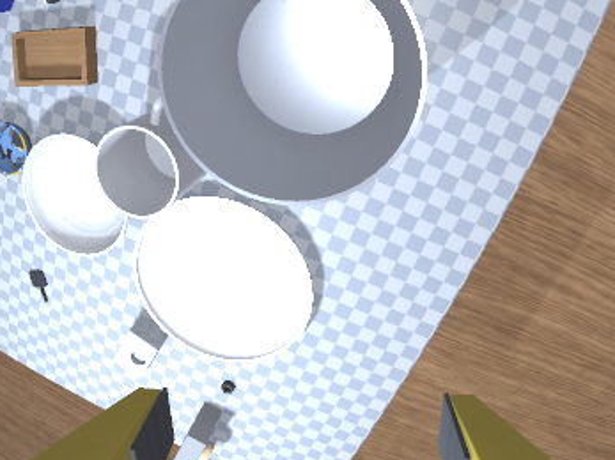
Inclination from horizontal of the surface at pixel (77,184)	0 degrees
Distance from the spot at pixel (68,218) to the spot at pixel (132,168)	0.15 m
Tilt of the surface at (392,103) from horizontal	76 degrees
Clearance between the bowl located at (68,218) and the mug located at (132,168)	0.02 m
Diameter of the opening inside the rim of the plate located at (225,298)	0.20 m
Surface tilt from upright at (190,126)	10 degrees
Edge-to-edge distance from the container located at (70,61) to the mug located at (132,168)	0.07 m
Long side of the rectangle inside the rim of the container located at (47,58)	0.09 m
